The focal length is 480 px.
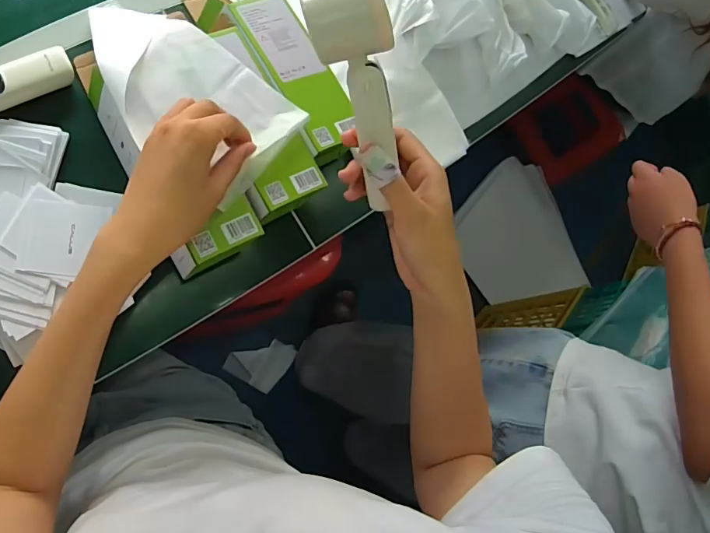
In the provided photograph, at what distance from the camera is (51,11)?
39.0 centimetres

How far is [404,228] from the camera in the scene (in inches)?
13.23

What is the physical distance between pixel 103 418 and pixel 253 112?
35.6cm

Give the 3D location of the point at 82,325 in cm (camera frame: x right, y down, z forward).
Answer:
(-17.3, 4.1, 27.3)

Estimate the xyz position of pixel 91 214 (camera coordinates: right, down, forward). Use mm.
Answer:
(-212, -40, 346)

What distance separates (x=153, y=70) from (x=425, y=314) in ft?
0.97

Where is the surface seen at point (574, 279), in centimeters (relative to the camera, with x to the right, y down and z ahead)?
(77.0, 5.8, 154.6)

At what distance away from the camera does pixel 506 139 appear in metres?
1.50

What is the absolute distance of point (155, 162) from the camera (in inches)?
11.06

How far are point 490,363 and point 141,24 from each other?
22.53 inches

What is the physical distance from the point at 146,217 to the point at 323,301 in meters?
0.92

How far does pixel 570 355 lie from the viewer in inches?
21.42

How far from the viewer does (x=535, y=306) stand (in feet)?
4.17

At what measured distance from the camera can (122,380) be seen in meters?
0.49

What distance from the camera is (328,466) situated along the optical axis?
111.5cm

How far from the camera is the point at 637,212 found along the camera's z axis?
0.49 meters
